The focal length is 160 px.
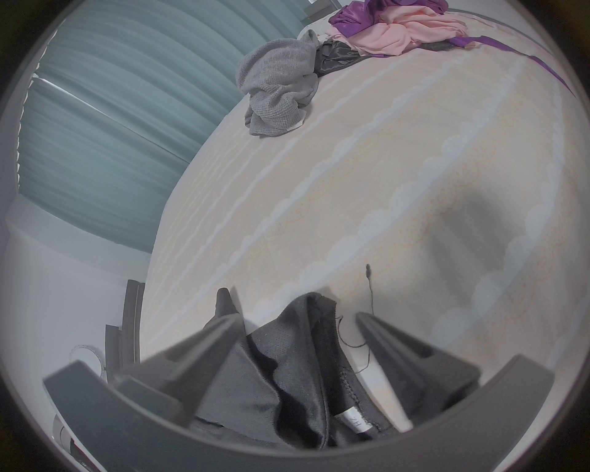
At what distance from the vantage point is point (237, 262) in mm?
175

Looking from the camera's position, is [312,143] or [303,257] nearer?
[303,257]

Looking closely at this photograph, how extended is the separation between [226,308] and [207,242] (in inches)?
5.58

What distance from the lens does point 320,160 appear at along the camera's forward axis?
5.81 inches

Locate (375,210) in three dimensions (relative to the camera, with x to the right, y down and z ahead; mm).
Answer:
(55, -17, 101)

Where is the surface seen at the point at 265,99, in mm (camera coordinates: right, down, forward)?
(-41, -189, 177)

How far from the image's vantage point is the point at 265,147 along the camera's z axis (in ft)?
0.765

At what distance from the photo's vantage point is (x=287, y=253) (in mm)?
135

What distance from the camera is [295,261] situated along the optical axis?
0.418 feet

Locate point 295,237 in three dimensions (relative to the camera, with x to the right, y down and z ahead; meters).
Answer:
(0.001, 0.001, 0.135)

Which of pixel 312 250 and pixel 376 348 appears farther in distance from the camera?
pixel 312 250

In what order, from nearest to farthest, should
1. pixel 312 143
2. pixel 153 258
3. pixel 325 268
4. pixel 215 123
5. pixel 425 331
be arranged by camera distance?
pixel 425 331 < pixel 325 268 < pixel 312 143 < pixel 153 258 < pixel 215 123

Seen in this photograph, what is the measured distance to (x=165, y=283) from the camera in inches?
14.32

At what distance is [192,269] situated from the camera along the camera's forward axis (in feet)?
0.830

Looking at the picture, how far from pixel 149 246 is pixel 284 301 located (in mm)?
2625

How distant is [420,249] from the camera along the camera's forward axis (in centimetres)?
7.7

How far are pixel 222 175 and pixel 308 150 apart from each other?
0.226 m

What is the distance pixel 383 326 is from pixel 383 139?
0.138 metres

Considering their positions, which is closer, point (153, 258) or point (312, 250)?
point (312, 250)

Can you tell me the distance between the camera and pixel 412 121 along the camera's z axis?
0.099 meters

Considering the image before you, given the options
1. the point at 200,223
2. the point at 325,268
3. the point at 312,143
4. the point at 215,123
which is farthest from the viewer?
the point at 215,123

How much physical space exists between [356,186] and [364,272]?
6.5cm

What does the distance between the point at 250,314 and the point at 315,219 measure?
104 mm
